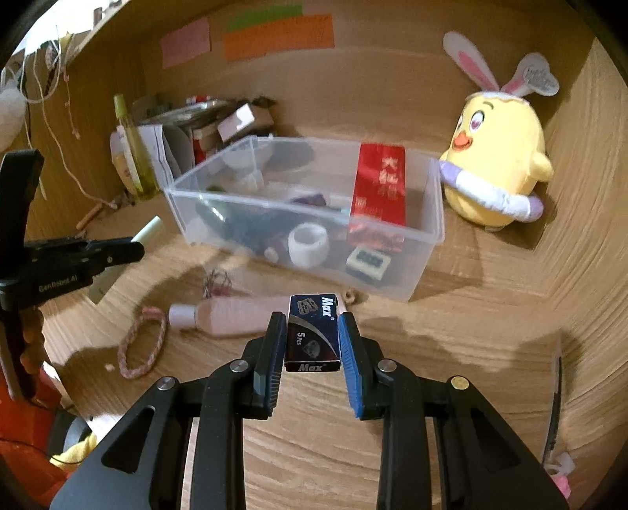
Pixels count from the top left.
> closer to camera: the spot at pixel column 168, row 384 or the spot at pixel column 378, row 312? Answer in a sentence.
It looks like the spot at pixel column 168, row 384 is nearer.
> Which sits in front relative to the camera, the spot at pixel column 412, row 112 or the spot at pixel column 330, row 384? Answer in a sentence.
The spot at pixel column 330, row 384 is nearer the lens.
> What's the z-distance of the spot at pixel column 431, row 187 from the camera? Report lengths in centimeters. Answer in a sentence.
It's roughly 20.4cm from the lens.
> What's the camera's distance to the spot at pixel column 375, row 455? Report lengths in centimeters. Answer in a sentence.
I'd estimate 10.9cm.
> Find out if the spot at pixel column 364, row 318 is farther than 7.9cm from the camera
yes
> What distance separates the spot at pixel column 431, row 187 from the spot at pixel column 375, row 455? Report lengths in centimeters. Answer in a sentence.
The distance is about 22.5cm.
